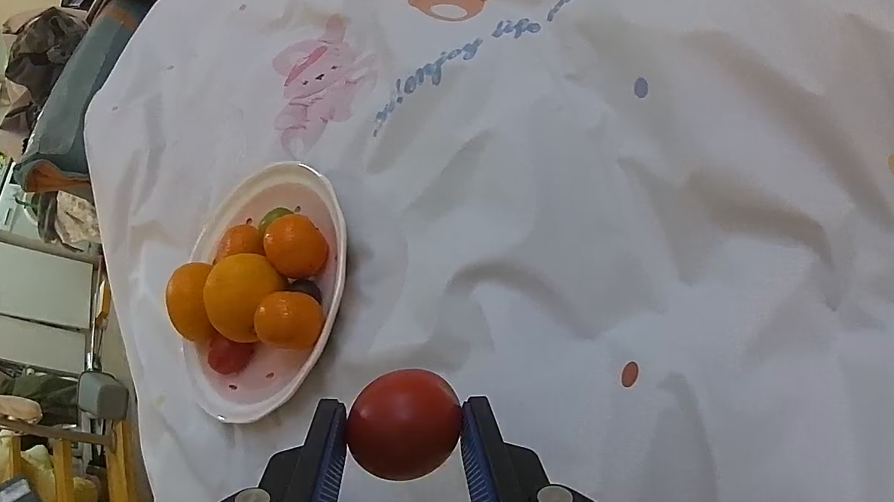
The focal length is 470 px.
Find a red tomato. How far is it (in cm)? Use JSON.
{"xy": [404, 424], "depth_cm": 11.6}
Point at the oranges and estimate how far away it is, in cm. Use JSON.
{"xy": [241, 296], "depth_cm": 29.2}
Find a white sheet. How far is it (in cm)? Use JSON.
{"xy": [648, 246], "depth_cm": 18.0}
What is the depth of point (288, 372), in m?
0.31
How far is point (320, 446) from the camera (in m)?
0.10
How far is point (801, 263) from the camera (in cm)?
13.1
